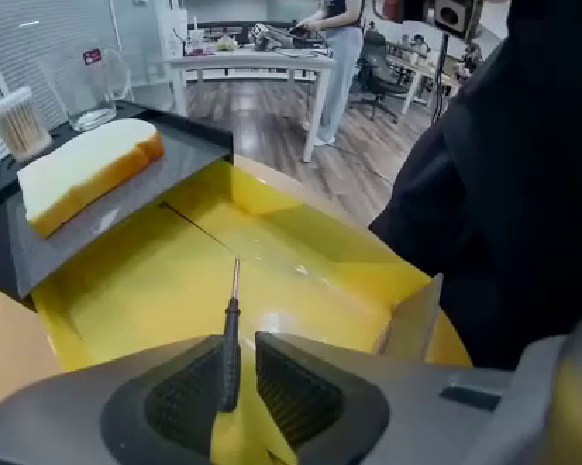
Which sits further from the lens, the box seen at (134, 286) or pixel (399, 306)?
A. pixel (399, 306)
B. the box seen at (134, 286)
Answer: A
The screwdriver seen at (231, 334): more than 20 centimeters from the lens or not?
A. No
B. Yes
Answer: A
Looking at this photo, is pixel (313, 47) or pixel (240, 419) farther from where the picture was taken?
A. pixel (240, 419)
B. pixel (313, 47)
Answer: B
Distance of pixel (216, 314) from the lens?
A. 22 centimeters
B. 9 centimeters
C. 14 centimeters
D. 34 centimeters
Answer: C
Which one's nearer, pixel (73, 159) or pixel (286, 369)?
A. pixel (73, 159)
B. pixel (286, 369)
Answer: B
